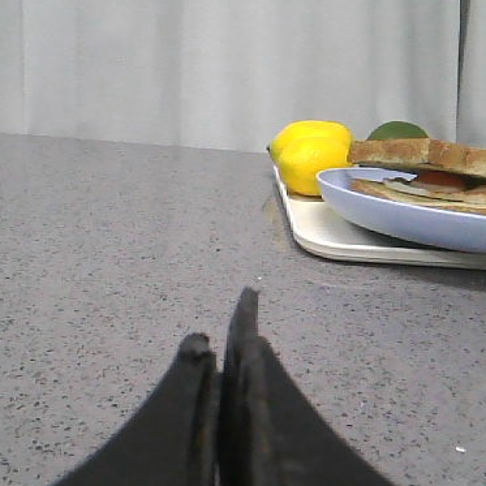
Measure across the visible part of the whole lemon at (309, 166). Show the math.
Physical size ~ 6.5 cm
Endpoints: (278, 166), (349, 166)
Size in pixels = 349 - 278 = 71 px
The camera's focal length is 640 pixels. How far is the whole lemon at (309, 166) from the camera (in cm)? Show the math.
Depth = focal length * physical size / size in pixels = 640 * 6.5 / 71 = 58.6 cm
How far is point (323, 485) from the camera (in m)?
0.069
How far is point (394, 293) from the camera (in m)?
0.413
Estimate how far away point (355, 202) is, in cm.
44.8
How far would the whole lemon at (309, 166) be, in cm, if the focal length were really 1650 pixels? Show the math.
Depth = focal length * physical size / size in pixels = 1650 * 6.5 / 71 = 151.1 cm
